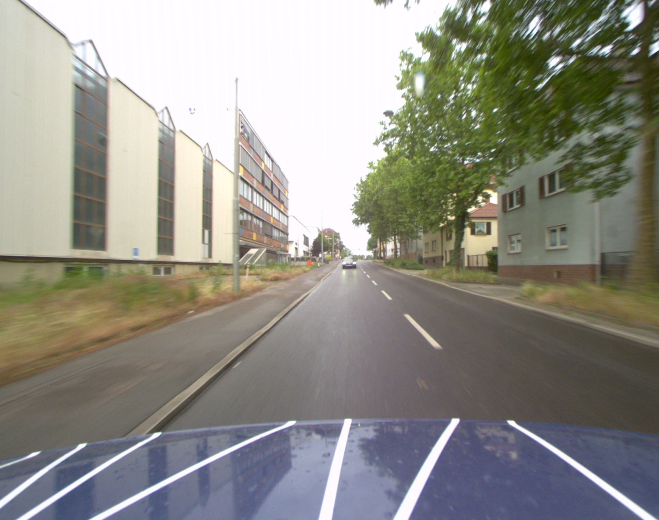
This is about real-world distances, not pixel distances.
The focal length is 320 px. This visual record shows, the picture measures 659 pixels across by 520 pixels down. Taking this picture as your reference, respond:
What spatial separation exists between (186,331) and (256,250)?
85.7 feet

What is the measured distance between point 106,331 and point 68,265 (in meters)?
9.96

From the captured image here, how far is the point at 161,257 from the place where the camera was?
20.2 metres

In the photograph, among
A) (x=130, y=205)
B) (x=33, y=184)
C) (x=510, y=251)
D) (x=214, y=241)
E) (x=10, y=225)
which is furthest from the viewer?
(x=214, y=241)

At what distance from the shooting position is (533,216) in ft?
64.0

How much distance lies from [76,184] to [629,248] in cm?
2524

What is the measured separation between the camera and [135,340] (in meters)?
6.40

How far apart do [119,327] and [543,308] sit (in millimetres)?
10063

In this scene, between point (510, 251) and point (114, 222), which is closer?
point (114, 222)

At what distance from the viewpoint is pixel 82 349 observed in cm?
541

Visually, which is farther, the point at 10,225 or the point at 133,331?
the point at 10,225

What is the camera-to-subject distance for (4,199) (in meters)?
11.3

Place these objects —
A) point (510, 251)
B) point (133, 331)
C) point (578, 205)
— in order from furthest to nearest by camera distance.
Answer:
point (510, 251)
point (578, 205)
point (133, 331)

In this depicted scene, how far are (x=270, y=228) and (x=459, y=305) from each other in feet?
128

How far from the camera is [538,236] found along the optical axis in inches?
747

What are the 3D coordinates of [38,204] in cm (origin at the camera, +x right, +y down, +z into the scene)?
(-1073, -206, 1252)

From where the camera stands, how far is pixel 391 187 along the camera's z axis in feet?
102

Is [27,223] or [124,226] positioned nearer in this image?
[27,223]

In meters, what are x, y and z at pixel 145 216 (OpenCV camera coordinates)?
(-10.26, -2.45, 18.60)

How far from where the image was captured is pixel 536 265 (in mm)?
19181

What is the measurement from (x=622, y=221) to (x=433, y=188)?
959 centimetres

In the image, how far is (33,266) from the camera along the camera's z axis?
1240 cm

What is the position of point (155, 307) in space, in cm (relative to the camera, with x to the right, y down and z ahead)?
(-399, 110, 763)
